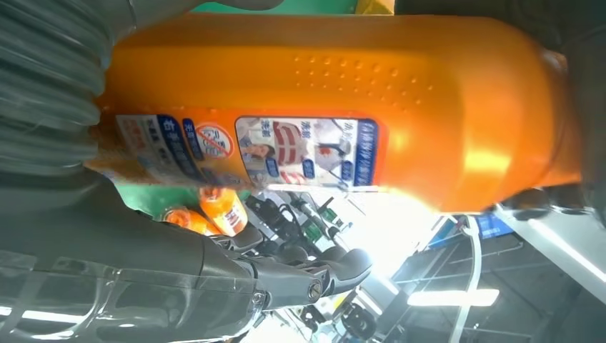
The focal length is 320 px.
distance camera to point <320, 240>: 177.1 cm
